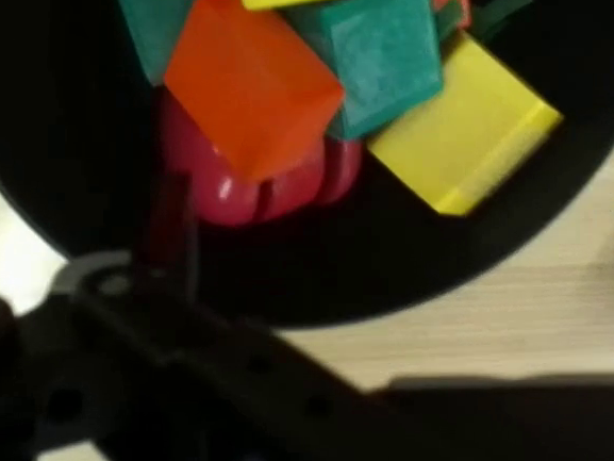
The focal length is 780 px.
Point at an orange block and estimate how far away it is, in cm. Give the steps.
Pixel: (249, 87)
Opposite edges: (186, 21), (310, 154)
Size in the image = sqrt((310 - 186)^2 + (154 - 21)^2) = 182 px
Real size ≈ 4.2 cm
Depth = focal length * real size / size in the image = 780 * 4.2 / 182 = 18.0 cm
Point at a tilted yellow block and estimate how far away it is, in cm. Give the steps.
Pixel: (461, 124)
Opposite edges: (413, 192), (513, 74)
Size in the image = sqrt((513 - 413)^2 + (192 - 74)^2) = 155 px
Real size ≈ 4.0 cm
Depth = focal length * real size / size in the image = 780 * 4.0 / 155 = 20.1 cm
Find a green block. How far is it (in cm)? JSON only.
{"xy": [387, 50], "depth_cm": 18.3}
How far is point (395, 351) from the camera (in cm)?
31.3
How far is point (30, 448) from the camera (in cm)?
11.0
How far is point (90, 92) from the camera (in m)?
0.226
